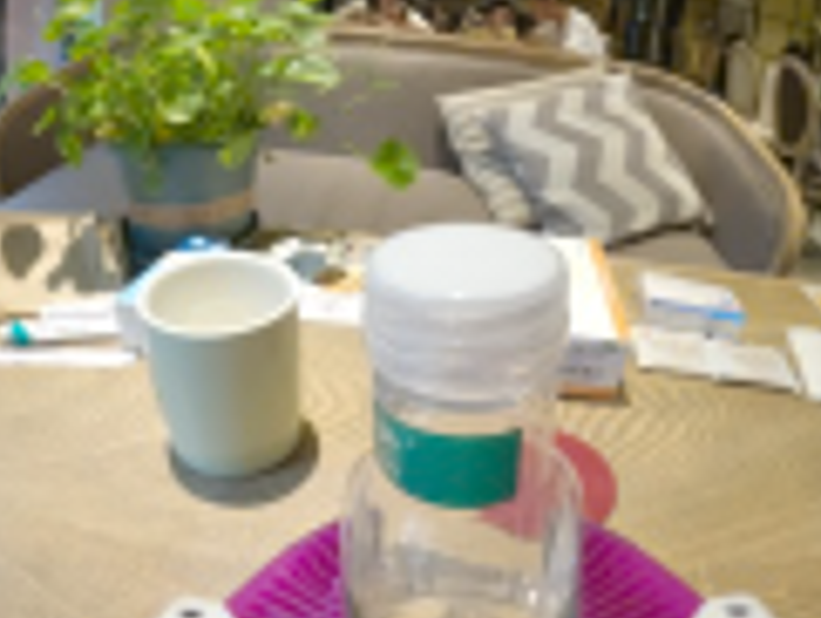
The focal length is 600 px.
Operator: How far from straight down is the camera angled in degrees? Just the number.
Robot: 59
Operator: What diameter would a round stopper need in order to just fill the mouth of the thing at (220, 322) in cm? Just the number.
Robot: 8
